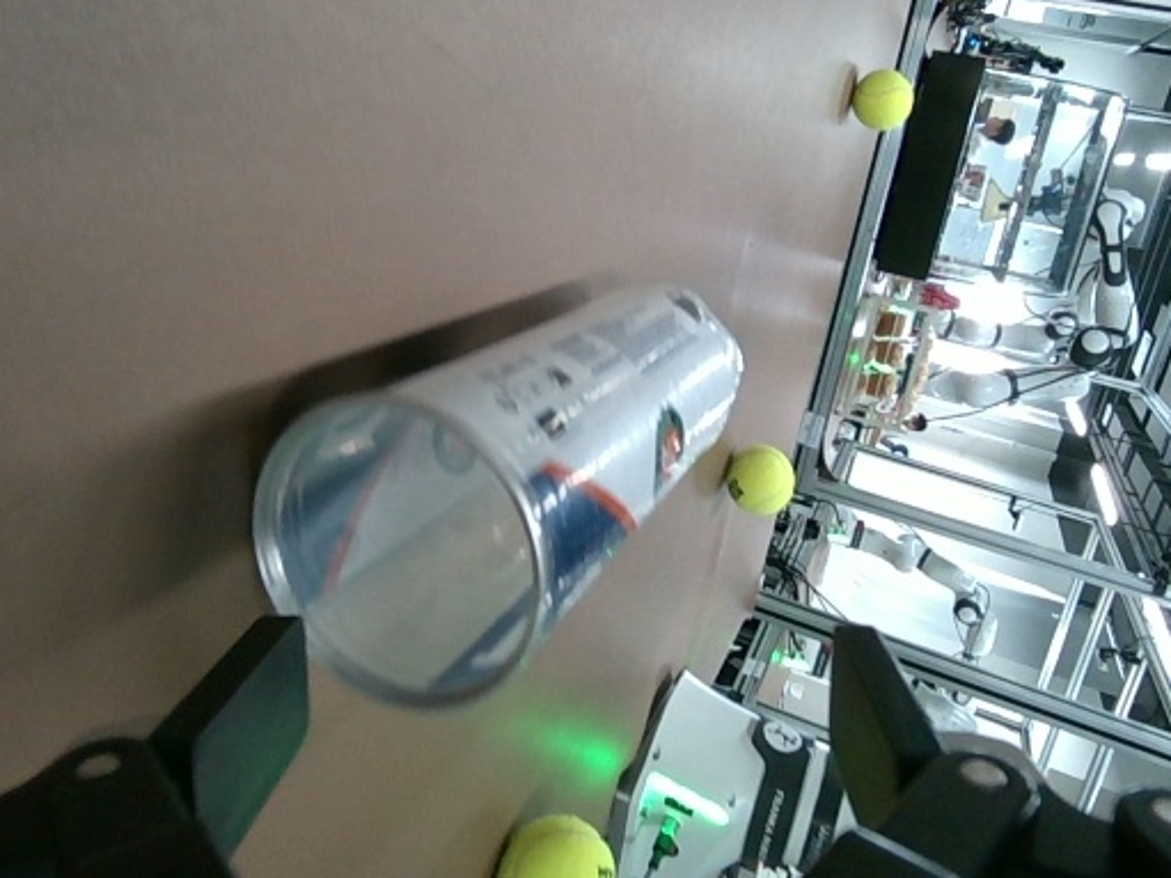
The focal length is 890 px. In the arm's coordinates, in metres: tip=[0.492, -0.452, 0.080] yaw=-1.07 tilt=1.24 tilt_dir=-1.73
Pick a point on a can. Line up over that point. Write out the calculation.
Can: pixel (438, 516)
Spot straight below the gripper: (197, 524)
Error right in the image ~ 0.036 m
Error up in the image ~ -0.022 m
Image right, in the arm's axes = (cos(yaw), sin(yaw)) = (cos(-1.07), sin(-1.07)) = (0.480, -0.877)
Image up, in the arm's axes = (-sin(yaw), cos(yaw)) = (0.877, 0.480)
Move = error right * image right + error up * image up = 0.036 * (0.480, -0.877) + (-0.022) * (0.877, 0.480) = (-0.002, -0.042) m
Goal = tip + move = (0.492, -0.452) + (-0.002, -0.042) = (0.490, -0.494) m
Distance to move = sqrt((-0.002)**2 + (-0.042)**2) = 0.042 m
Lined up before the move (within 0.02 m)? 0.042 >= 0.02, so no
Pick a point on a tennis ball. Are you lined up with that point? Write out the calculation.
Tennis ball: pixel (560, 844)
Spot straight below the gripper: (197, 524)
Error right in the image ~ 0.081 m
Error up in the image ~ -0.365 m
Image right, in the arm's axes = (cos(yaw), sin(yaw)) = (cos(-1.07), sin(-1.07)) = (0.480, -0.877)
Image up, in the arm's axes = (-sin(yaw), cos(yaw)) = (0.877, 0.480)
Move = error right * image right + error up * image up = 0.081 * (0.480, -0.877) + (-0.365) * (0.877, 0.480) = (-0.281, -0.246) m
Goal = tip + move = (0.492, -0.452) + (-0.281, -0.246) = (0.211, -0.698) m
Distance to move = sqrt((-0.281)**2 + (-0.246)**2) = 0.373 m
Lined up (within 0.02 m)? 0.373 >= 0.02, so no
